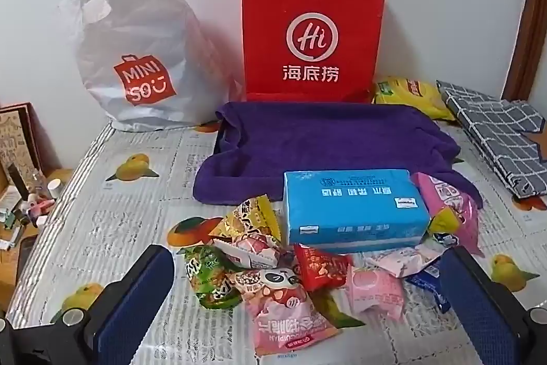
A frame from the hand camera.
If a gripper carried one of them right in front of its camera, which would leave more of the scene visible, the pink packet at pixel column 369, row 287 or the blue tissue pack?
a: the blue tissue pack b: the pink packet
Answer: b
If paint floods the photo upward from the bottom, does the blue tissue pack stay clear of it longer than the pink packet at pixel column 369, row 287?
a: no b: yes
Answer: b
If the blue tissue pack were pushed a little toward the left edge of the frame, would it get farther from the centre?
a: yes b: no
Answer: b
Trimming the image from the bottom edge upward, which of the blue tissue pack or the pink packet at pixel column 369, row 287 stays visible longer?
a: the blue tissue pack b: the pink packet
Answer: a
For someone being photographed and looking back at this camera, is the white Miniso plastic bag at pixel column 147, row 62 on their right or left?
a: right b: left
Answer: a
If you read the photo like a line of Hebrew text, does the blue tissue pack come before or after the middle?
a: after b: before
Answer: b
